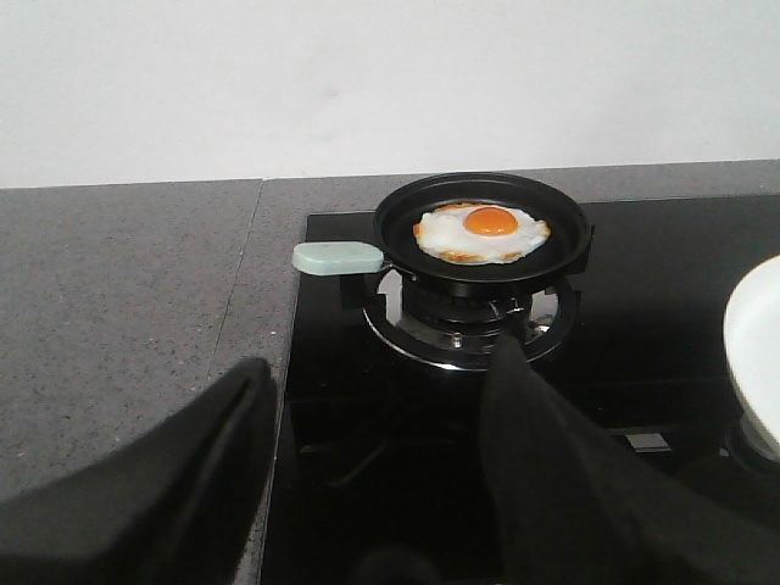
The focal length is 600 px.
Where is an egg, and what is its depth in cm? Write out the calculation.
Pixel: (472, 234)
Edges: (414, 234), (550, 234)
Apparent size = 550 - 414 = 136 px
True size ~ 10.6 cm
Depth = focal length * true size / apparent size = 600 * 10.6 / 136 = 46.8 cm
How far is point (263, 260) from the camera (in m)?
0.59
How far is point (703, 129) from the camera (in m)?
0.74
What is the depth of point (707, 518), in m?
0.07
